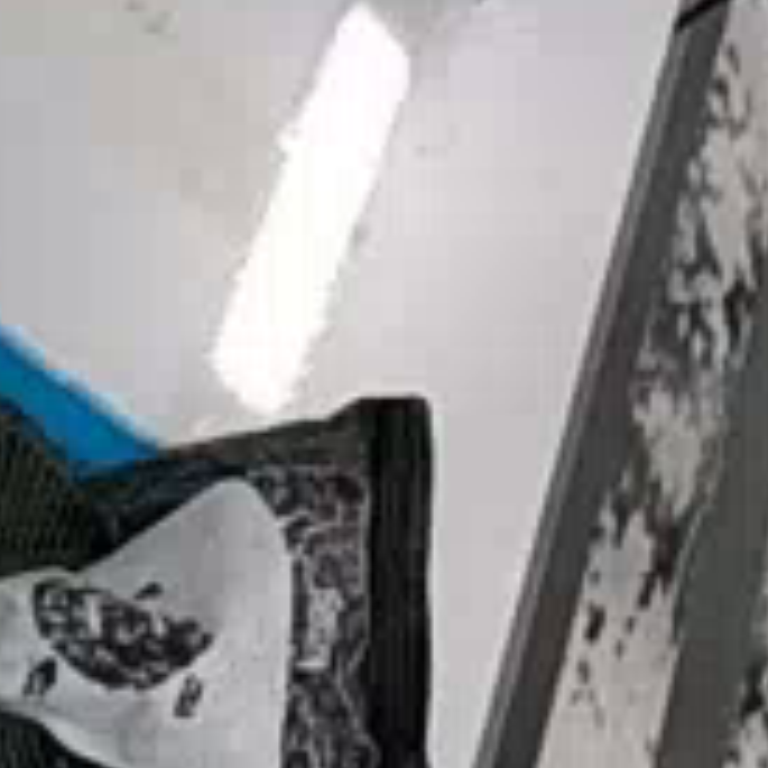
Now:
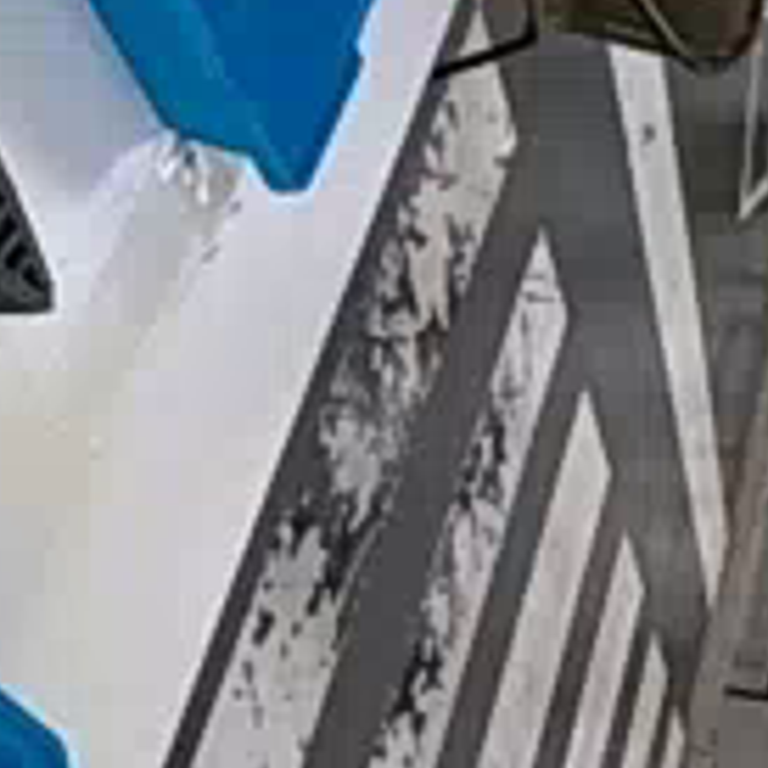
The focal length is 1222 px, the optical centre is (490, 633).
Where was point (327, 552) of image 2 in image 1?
[654, 539]
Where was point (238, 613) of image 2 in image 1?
[560, 609]
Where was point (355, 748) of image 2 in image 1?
[707, 752]
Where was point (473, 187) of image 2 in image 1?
[764, 134]
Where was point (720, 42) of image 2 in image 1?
out of view
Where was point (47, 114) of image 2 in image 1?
out of view
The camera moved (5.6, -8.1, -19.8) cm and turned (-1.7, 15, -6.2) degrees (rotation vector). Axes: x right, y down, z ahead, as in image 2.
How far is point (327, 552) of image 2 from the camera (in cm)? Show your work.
Match in image 1: (654, 539)
Lens distortion: small
Corrected for the turn = (654, 539) rotated by (1.7, -15, 6.2) degrees = (344, 503)
Parallax in y = 503 − 552 = -49 px
Pixels from centre = 503 − 633 = -130 px
Depth = (focal length × move down − pixels from centre × move ahead) / parallax = (1222 × (-8.1) − (-130) × (-19.8)) / (-49) = (-9898.2 − 2574) / (-49) = -12472.2 / (-49) = 254.5 cm
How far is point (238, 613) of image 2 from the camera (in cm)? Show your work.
Match in image 1: (560, 609)
Lens distortion: small
Corrected for the turn = (560, 609) rotated by (1.7, -15, 6.2) degrees = (241, 562)
Parallax in y = 562 − 613 = -51 px
Pixels from centre = 562 − 633 = -71 px
Depth = (focal length × move down − pixels from centre × move ahead) / parallax = (1222 × (-8.1) − (-71) × (-19.8)) / (-51) = (-9898.2 − 1405.8) / (-51) = -11304 / (-51) = 221.6 cm
